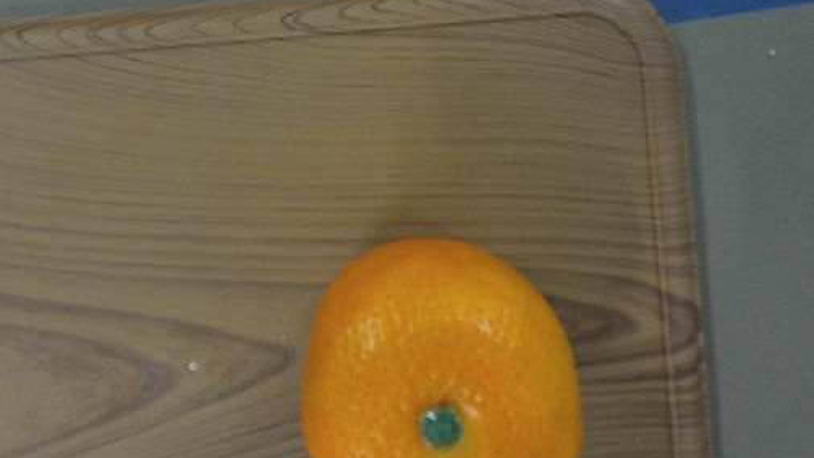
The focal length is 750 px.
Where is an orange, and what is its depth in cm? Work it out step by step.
Pixel: (444, 421)
Edges: (305, 383), (578, 383)
Apparent size = 578 - 305 = 273 px
True size ~ 6.5 cm
Distance = focal length * true size / apparent size = 750 * 6.5 / 273 = 17.9 cm
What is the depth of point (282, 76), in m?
0.225
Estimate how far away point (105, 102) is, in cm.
22.7
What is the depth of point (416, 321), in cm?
17.6
